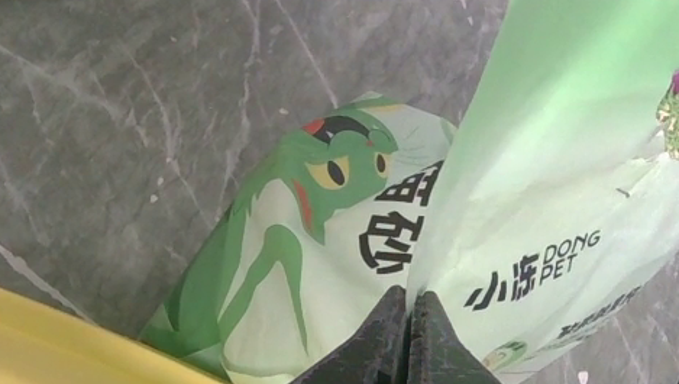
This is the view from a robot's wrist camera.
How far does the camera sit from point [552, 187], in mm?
149 mm
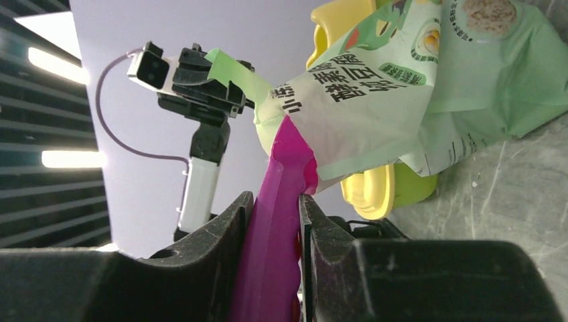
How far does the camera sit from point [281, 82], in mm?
916 mm
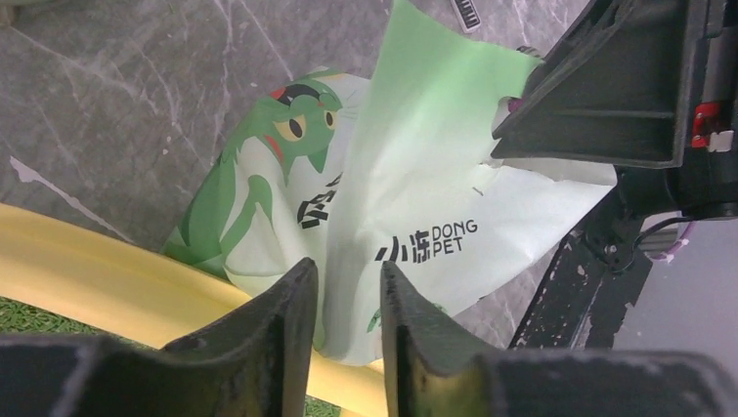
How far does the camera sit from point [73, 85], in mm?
314 mm
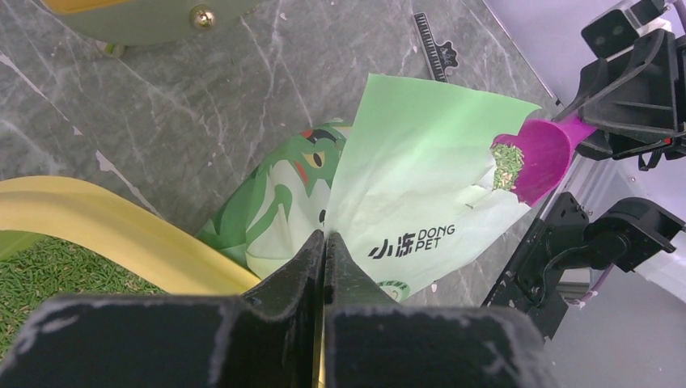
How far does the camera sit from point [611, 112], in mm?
283 mm
